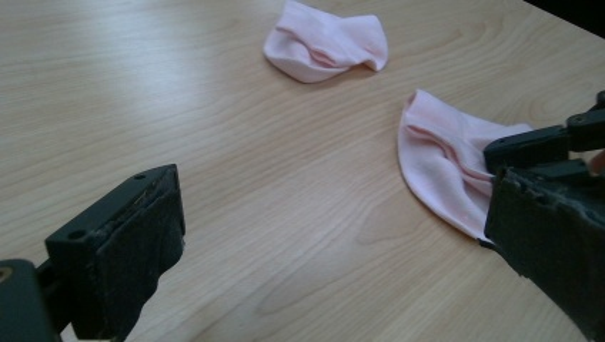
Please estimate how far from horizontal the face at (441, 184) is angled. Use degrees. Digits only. 47
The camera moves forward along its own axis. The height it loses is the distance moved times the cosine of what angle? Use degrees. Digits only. 40
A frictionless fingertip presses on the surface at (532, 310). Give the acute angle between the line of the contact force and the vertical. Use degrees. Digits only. 0
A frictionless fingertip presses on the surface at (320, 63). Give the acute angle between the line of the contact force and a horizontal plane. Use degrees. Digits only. 68
